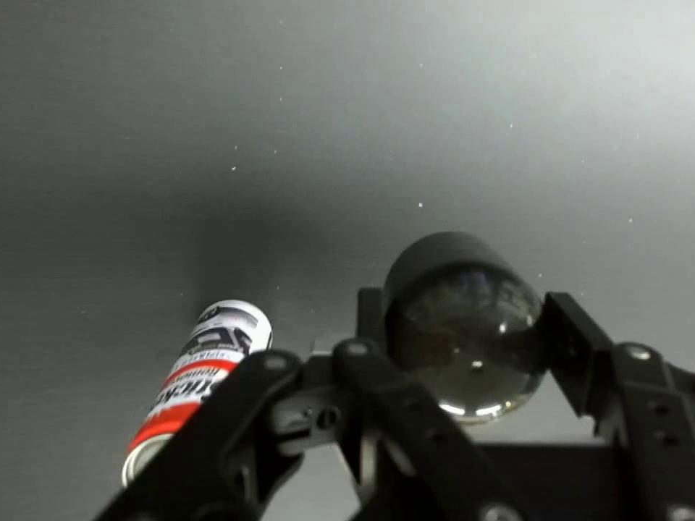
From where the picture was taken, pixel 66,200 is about 34.3 centimeters away.
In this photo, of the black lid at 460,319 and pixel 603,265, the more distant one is pixel 603,265.
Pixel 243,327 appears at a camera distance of 33.8 centimeters.
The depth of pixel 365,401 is 10.0 centimeters.
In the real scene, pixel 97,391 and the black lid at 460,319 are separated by 33.4 centimeters, point to point.
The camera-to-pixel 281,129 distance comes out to 32.9 centimeters.
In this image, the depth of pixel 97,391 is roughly 39.5 centimeters.
